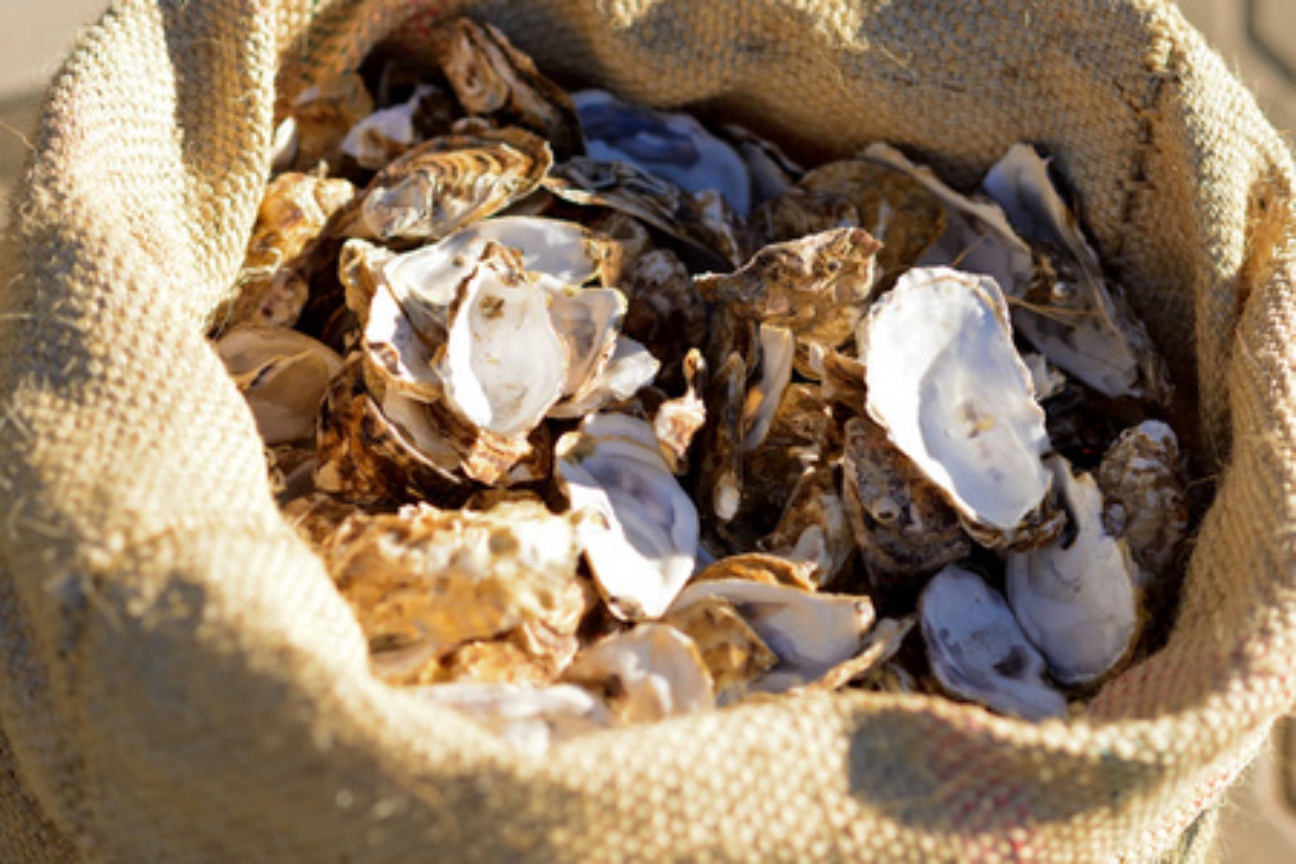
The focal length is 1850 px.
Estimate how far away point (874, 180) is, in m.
0.693
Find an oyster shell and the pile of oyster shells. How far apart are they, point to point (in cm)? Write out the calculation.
Oyster shell: pixel (960, 398), depth: about 62.8 cm
Pile of oyster shells: pixel (689, 410), depth: about 62.1 cm
Difference across the image: about 9.2 cm
Depth difference = 62.8 - 62.1 = 0.7 cm
Total distance = sqrt(difference across the image^2 + depth difference^2) = sqrt(9.2^2 + 0.7^2) = 9.2 cm
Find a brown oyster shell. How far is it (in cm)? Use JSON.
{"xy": [453, 571], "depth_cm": 54.9}
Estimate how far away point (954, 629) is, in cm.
60.8
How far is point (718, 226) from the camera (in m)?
0.681
